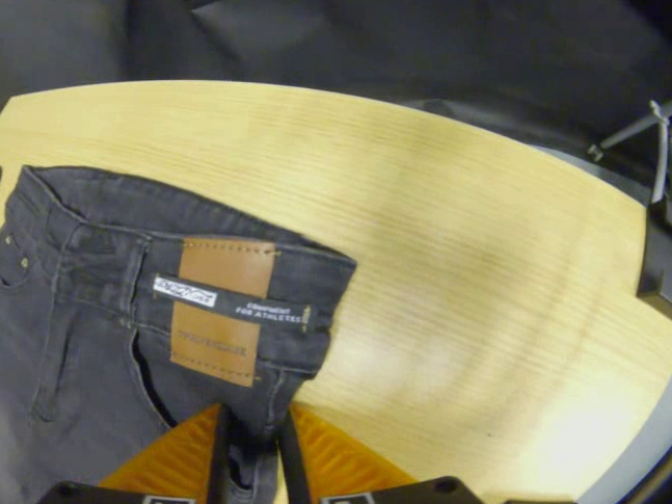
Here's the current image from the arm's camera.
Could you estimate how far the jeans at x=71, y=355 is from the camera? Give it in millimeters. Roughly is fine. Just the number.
149

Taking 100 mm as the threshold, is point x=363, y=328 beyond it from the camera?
Yep

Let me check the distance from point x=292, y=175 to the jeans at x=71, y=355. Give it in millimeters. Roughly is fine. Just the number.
182

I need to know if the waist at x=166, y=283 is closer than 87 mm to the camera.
Nope

